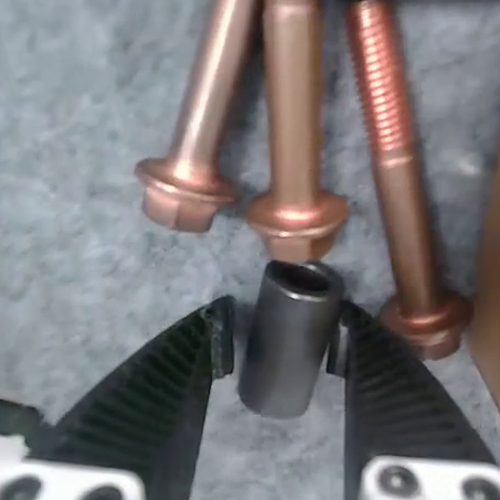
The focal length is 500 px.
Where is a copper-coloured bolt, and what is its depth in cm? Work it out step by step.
Pixel: (426, 312)
Opposite edges: (347, 13), (437, 357)
Apparent span = √((437 - 347)² + (357 - 13)²) = 356 px
True span ≈ 8.6 cm
Depth = focal length · true span / apparent span = 500 · 8.6 / 356 = 12.1 cm
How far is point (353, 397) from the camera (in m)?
0.09
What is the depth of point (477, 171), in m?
0.12
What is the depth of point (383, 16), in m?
0.10
